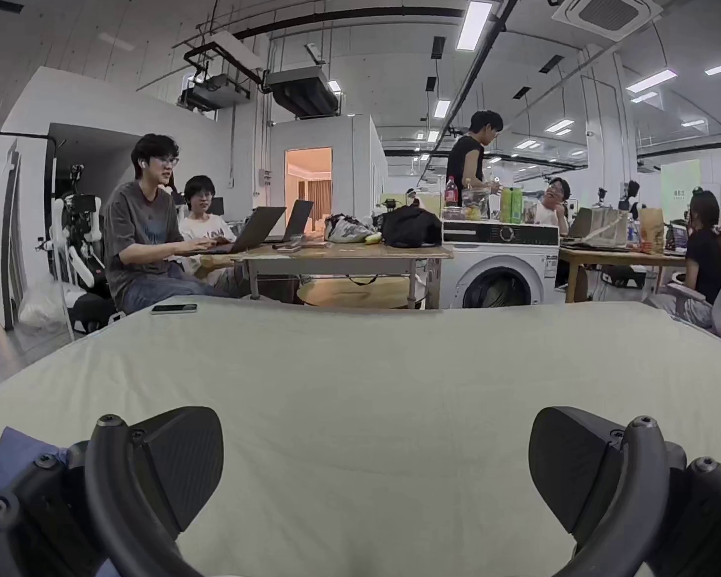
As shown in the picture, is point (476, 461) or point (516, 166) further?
point (516, 166)

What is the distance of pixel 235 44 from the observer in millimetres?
2605

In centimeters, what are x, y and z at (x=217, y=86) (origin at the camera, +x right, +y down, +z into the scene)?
(-266.5, -361.4, 377.9)

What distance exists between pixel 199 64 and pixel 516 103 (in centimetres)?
862.5

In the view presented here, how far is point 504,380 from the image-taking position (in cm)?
46.6

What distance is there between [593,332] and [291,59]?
759.4 cm

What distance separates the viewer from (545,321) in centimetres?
73.3

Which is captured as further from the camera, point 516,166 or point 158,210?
point 516,166

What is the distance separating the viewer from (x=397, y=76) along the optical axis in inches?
248.84

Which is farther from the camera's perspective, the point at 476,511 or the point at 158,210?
the point at 158,210

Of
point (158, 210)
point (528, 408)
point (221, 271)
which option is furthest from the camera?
point (221, 271)

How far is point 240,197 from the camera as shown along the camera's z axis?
5407mm

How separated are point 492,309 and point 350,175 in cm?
554.7

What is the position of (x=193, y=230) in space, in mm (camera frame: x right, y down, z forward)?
(-1073, -354, 1571)

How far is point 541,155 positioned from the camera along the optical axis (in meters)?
6.80

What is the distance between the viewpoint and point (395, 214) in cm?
116.1

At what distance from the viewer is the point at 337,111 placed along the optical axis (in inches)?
217.21

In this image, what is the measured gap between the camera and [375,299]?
140.7 cm

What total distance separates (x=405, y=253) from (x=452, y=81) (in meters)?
8.23

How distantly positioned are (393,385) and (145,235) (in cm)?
128.5

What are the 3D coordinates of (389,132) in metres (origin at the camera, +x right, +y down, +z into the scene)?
(0.828, -4.652, 7.460)

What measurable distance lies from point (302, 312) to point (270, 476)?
0.62m

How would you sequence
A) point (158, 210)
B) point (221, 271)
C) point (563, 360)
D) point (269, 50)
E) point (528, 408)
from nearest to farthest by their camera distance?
point (528, 408), point (563, 360), point (158, 210), point (221, 271), point (269, 50)
